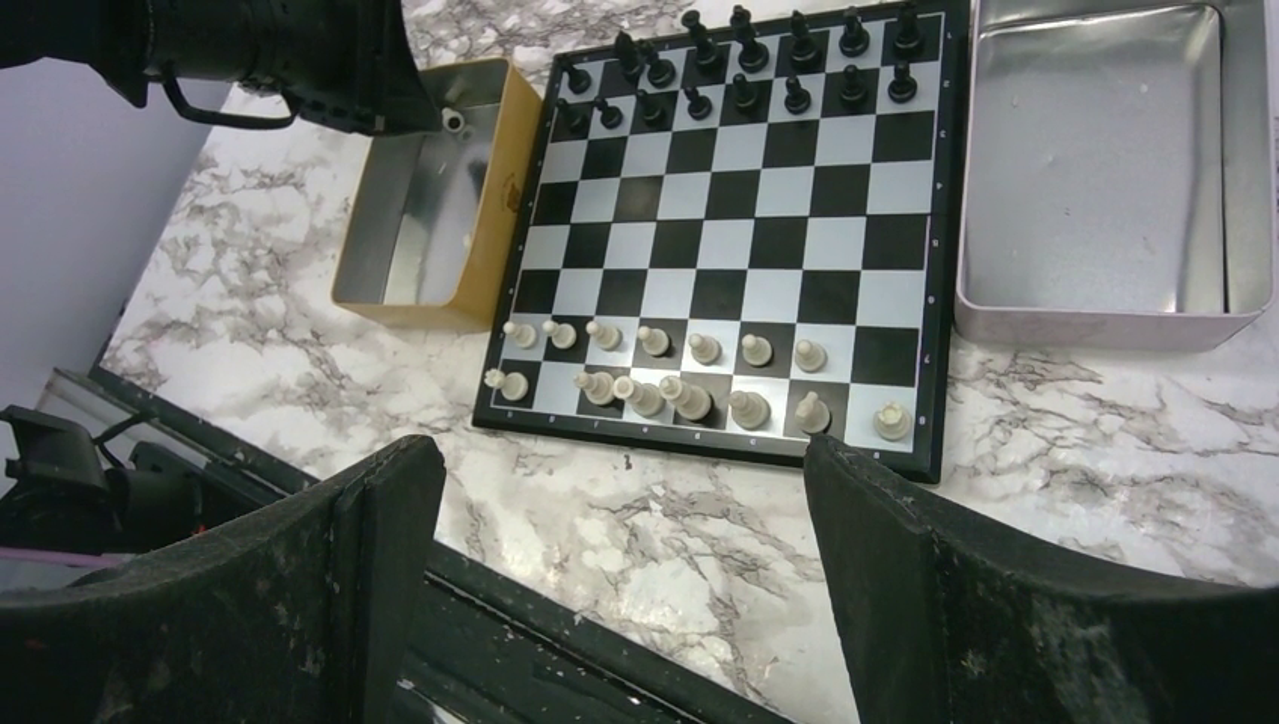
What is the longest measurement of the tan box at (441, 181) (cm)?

I'd guess 19.8 centimetres.

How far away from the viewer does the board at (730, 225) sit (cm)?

38.9 centimetres.

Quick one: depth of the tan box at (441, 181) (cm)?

About 51.5 centimetres.

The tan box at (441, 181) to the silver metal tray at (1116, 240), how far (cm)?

approx 44.7 centimetres

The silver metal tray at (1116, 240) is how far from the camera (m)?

Looks like 0.320 metres.

